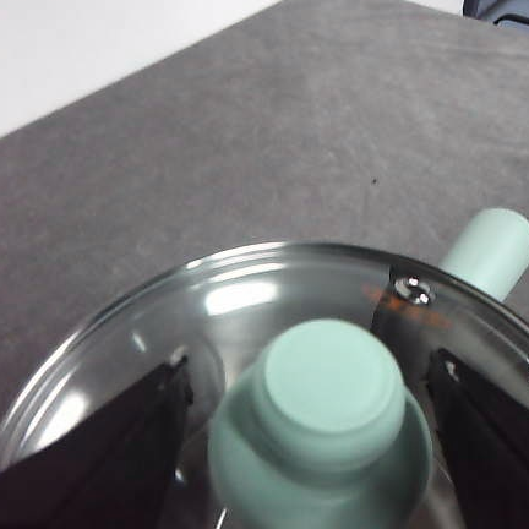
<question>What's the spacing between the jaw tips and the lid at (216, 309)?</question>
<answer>2.7 in</answer>
